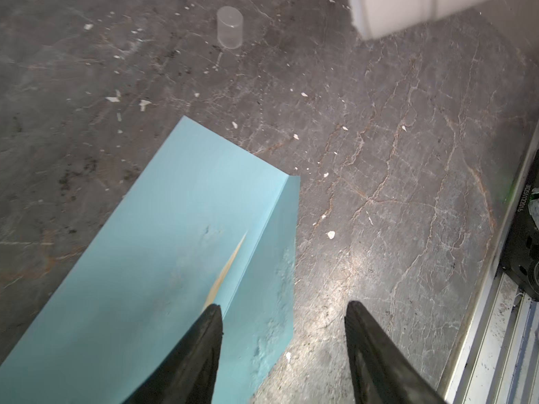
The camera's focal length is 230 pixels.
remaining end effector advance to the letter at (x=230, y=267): 7.7 cm
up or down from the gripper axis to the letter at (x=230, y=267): Down
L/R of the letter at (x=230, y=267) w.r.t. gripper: Left
